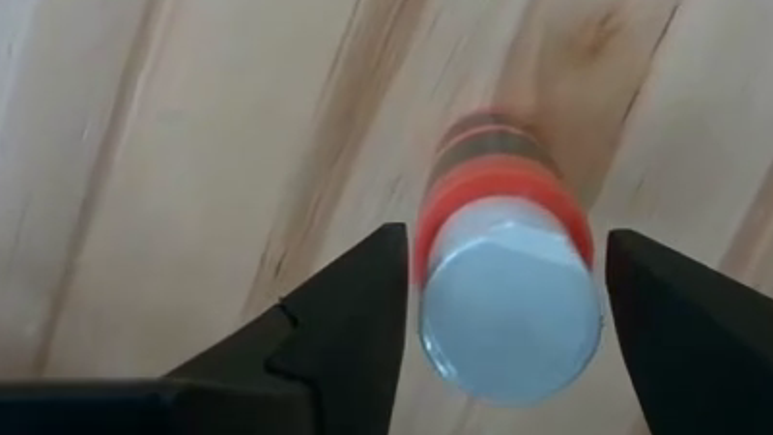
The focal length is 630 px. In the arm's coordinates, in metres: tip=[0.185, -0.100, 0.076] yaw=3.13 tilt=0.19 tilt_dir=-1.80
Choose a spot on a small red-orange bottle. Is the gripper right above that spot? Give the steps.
Small red-orange bottle: at (505, 296)
Where the gripper would land: (509, 252)
Error right in the picture ≈ -0.003 m
Error up in the picture ≈ 0.001 m
Picture right, in the arm's axes = (cos(yaw), sin(yaw)) = (cos(3.13), sin(3.13)) = (-1.000, 0.012)
Picture up, in the arm's axes = (-sin(yaw), cos(yaw)) = (-0.012, -1.000)
Move = error right × picture right + error up × picture up = -0.003 × (-1.000, 0.012) + 0.001 × (-0.012, -1.000) = (0.003, -0.001) m
New position = tip + move = (0.185, -0.100) + (0.003, -0.001) = (0.188, -0.101) m
Distance to move = √(0.003² + (-0.001)²) = 0.003 m
Lined up (within 0.02 m)? 0.003 < 0.02, so yes
